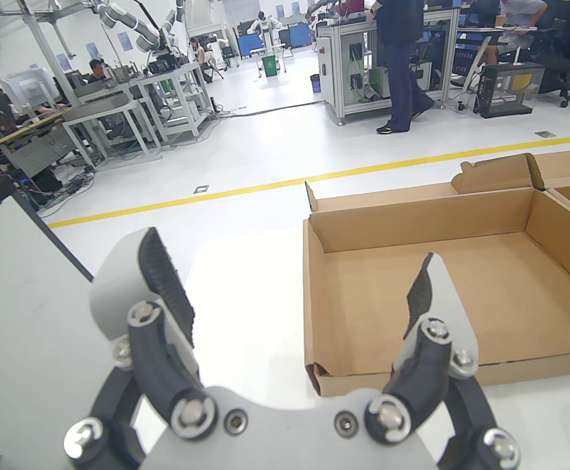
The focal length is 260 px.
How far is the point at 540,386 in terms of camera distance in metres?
0.208

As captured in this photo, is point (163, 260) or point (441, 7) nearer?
point (163, 260)

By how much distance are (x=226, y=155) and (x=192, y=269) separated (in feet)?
8.668

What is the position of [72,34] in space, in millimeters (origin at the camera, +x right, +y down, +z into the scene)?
(-3281, -3095, 3793)

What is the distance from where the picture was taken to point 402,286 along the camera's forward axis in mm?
320

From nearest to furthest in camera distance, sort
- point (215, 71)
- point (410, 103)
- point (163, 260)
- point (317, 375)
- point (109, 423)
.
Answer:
point (109, 423)
point (163, 260)
point (317, 375)
point (410, 103)
point (215, 71)

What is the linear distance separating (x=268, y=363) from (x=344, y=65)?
124.06 inches

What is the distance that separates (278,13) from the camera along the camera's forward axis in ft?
16.944

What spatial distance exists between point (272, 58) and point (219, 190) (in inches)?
180.41

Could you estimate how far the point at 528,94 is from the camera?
2.454m

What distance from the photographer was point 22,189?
2.683 meters

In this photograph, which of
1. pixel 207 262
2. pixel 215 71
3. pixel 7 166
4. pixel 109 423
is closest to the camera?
pixel 109 423

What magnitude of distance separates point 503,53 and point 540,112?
2.375 feet

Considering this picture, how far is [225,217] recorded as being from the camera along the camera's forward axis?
6.365 feet

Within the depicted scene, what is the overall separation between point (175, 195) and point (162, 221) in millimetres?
407

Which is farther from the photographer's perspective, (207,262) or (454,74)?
(454,74)

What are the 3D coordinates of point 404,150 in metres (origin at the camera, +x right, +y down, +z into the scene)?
(1.038, -0.740, 2.235)

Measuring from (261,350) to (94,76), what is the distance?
4.729 m

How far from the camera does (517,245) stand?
33.6 centimetres

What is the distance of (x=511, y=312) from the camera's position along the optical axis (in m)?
0.264

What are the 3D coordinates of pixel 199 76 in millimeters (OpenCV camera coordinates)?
(-1332, -2462, 4033)

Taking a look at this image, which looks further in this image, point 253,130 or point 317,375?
point 253,130

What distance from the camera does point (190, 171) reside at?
271.5 centimetres
